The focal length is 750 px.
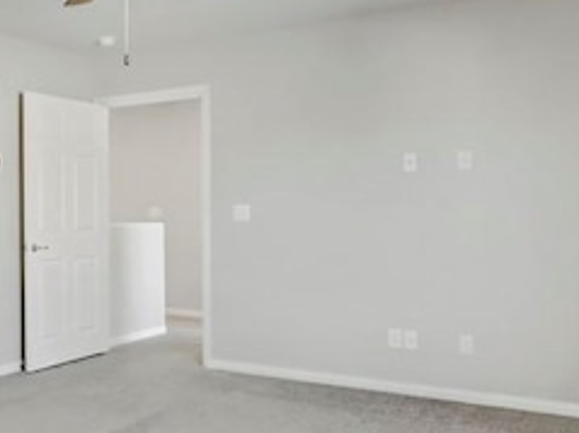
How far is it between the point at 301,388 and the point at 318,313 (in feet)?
1.79

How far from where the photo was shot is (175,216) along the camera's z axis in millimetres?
8689

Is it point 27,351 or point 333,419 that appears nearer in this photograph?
point 333,419

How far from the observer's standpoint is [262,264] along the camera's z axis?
5.57m

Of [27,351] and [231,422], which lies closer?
[231,422]

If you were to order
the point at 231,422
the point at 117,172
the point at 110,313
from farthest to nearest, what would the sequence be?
the point at 117,172 > the point at 110,313 > the point at 231,422

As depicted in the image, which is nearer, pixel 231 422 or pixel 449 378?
pixel 231 422

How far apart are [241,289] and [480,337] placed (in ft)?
5.31

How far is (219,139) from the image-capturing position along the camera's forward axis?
5.69 metres

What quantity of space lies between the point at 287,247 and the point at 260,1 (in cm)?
174

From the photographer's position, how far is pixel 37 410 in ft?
13.8

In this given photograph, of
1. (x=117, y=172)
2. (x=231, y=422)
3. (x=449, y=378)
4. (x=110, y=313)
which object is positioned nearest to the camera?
(x=231, y=422)

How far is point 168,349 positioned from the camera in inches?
252

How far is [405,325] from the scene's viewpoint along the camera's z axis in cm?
521

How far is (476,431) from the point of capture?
4.36 meters

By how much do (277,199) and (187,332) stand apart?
7.97 feet

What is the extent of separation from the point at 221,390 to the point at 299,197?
1.46m

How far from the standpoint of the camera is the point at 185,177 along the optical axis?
340 inches

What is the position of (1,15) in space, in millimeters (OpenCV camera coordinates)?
(-1868, -1326, 4636)

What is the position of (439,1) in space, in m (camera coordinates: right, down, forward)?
(0.87, -1.34, 5.06)

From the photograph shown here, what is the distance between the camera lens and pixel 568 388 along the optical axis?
4.86m

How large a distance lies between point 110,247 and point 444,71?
311 cm

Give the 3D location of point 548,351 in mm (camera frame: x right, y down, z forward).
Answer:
(1437, 794, 4893)
